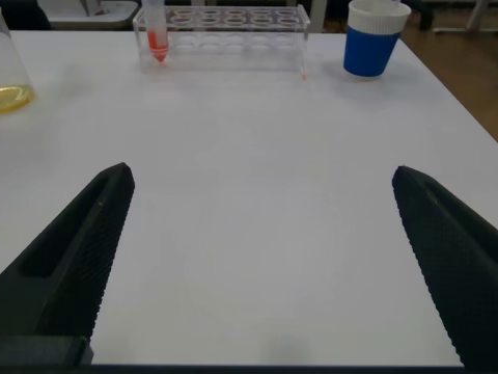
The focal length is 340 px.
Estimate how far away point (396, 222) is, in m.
0.297
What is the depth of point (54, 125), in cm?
39.9
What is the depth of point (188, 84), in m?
0.473
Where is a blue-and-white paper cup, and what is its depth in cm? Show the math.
Pixel: (378, 16)
Edges: (347, 35), (396, 40)
Size in the image = sqrt((396 - 347)**2 + (40 - 35)**2) = 49 px
Physical size ~ 6.4 cm
Distance = focal length * physical size / size in the image = 340 * 6.4 / 49 = 44.4 cm
